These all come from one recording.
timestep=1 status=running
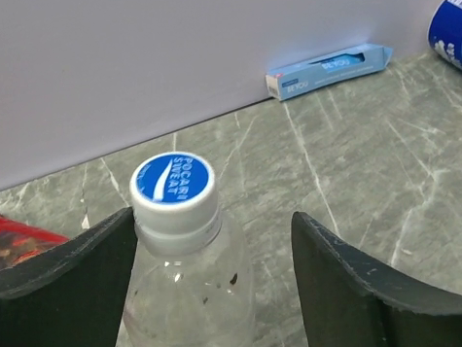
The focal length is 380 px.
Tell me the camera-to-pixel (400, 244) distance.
341 mm
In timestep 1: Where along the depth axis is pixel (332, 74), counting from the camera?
496 mm
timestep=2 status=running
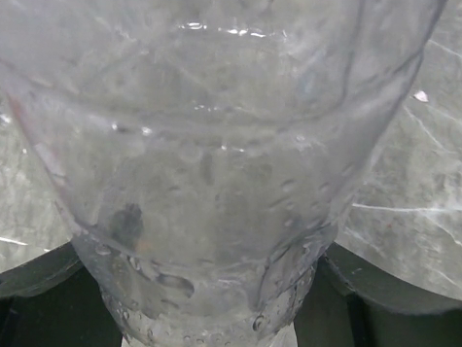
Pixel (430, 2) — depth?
309 mm
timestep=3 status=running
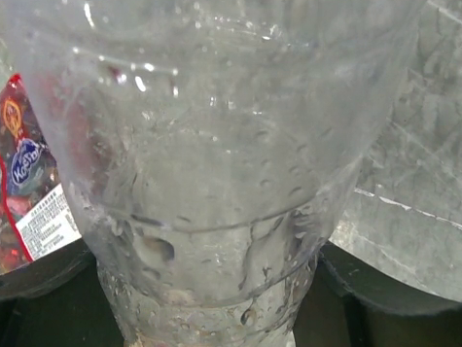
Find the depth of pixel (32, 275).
83 mm
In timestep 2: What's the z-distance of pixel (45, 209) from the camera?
280 mm
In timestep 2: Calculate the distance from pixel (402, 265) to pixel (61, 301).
224 mm
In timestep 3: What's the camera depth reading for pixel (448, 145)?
258 mm
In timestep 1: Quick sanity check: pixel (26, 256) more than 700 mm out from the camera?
no
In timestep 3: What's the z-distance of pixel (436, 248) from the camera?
265 mm
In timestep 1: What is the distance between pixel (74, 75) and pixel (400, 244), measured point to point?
357 mm
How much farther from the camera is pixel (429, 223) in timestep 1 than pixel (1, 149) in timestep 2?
56 mm
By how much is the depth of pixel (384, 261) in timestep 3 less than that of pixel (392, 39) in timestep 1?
247 mm
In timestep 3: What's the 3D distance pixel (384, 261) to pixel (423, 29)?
167 mm
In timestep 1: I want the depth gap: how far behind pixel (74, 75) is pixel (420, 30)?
143 mm
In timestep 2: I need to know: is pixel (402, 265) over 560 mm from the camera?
no
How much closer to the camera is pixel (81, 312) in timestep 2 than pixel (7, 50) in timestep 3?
377 mm
